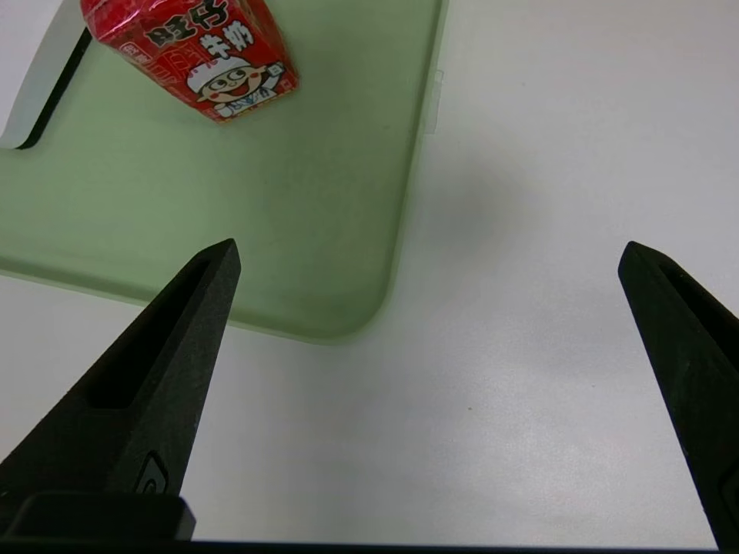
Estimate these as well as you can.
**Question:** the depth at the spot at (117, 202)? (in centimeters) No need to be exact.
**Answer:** The depth is 27 cm.

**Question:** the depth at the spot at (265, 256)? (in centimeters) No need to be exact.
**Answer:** The depth is 25 cm.

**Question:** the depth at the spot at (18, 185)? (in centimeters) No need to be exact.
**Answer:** The depth is 27 cm.

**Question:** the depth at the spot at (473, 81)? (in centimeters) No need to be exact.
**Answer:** The depth is 24 cm.

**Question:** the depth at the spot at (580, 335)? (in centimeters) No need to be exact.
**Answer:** The depth is 23 cm.

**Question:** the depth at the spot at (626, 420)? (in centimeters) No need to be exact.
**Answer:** The depth is 23 cm.

